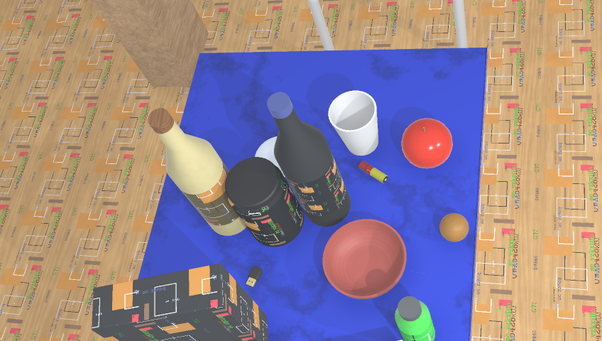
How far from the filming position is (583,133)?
6.595ft

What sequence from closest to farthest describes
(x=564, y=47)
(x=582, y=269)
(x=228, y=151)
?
(x=228, y=151) → (x=582, y=269) → (x=564, y=47)

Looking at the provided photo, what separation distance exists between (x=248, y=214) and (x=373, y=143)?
0.25 metres

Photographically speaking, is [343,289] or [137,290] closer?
[137,290]

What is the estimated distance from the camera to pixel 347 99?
120.6 cm

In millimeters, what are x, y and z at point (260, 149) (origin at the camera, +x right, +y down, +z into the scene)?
(-69, -36, 1275)

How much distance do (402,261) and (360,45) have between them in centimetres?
132.8

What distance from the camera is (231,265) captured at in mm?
1204

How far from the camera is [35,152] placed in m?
2.45

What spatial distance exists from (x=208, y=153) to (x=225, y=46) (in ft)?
4.76

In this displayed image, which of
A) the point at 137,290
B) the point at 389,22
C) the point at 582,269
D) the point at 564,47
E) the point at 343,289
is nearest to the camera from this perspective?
the point at 137,290

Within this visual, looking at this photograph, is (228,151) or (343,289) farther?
(228,151)

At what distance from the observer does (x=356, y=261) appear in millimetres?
1151

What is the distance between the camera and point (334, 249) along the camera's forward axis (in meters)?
1.15

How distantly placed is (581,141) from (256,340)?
1.28 meters

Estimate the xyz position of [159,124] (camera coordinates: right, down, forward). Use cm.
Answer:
(-18.6, -6.0, 98.9)

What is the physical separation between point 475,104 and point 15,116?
1.81 meters

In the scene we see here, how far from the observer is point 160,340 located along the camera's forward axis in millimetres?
1025

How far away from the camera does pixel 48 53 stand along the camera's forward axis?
2656mm

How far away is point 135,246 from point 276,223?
114.9 cm

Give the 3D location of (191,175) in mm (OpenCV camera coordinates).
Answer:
(-156, 7, 1066)

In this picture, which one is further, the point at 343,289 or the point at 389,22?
the point at 389,22

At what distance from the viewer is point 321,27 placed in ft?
6.89
